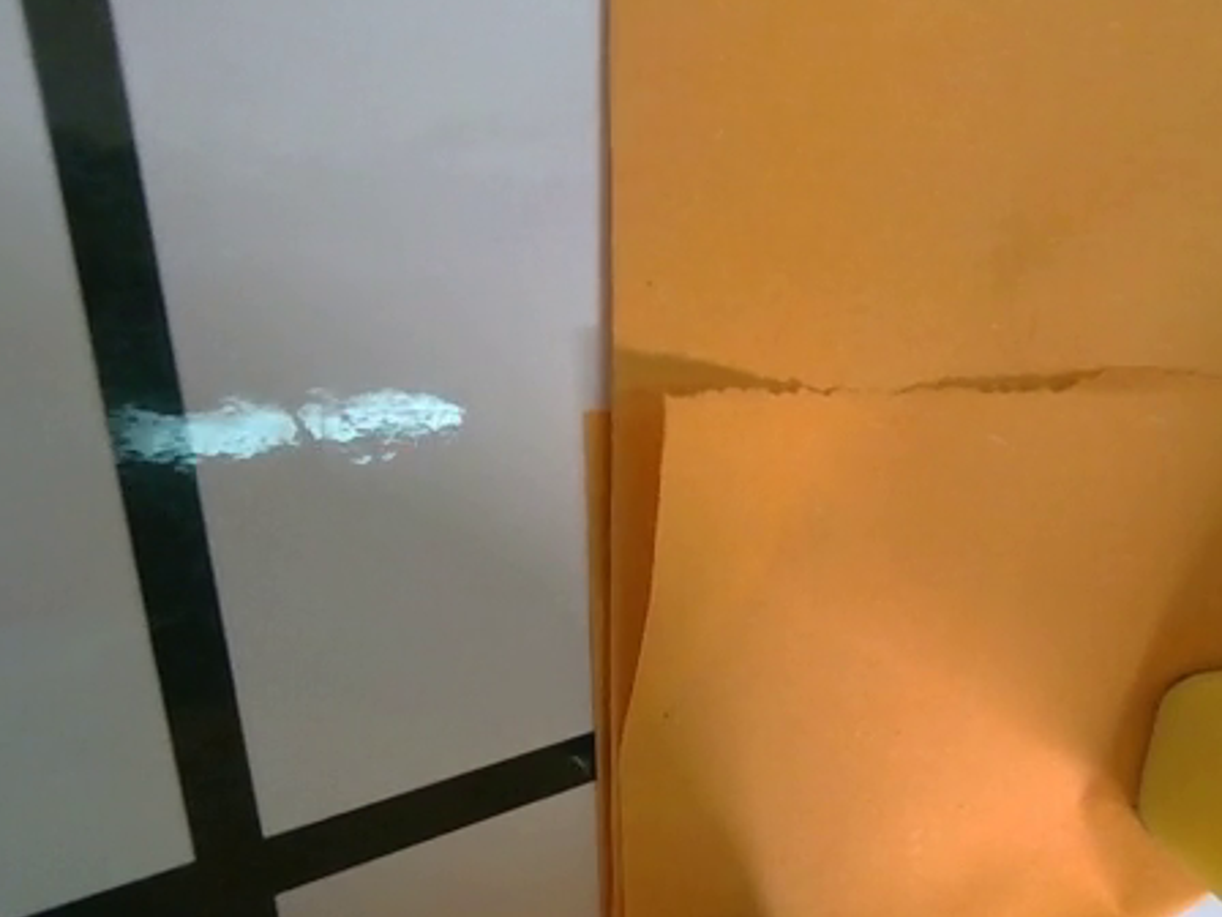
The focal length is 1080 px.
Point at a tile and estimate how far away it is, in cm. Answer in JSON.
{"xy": [366, 118], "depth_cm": 6.4}
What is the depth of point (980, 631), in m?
0.104
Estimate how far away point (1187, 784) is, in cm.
11.1
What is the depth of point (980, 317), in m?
0.099
